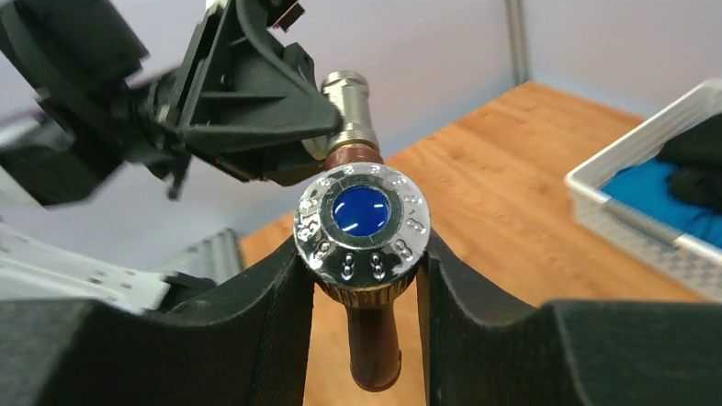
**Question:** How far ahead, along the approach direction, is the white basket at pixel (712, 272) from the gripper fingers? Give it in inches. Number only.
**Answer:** 4.0

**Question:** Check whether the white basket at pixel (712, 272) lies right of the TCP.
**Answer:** Yes

